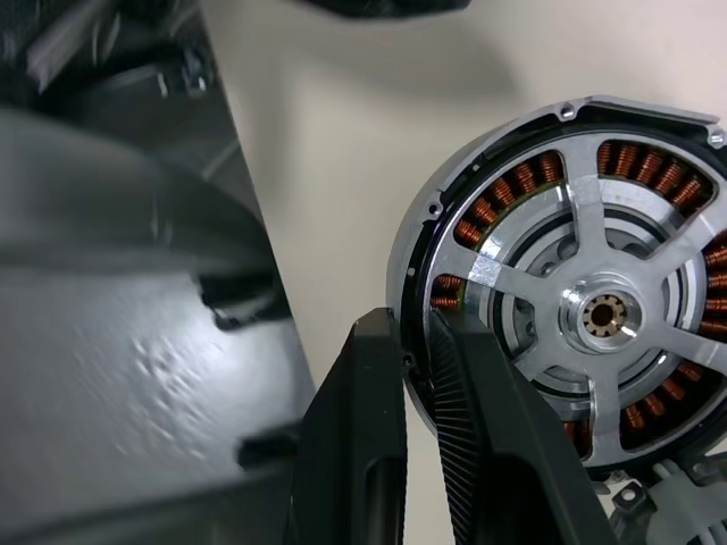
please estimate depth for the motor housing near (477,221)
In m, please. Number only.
0.093
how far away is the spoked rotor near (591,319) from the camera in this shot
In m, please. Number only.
0.088
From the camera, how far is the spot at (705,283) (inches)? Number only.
3.6
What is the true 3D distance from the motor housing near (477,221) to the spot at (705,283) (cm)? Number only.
4.9
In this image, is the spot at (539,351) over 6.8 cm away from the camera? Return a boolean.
True
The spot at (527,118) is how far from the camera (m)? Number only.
0.090
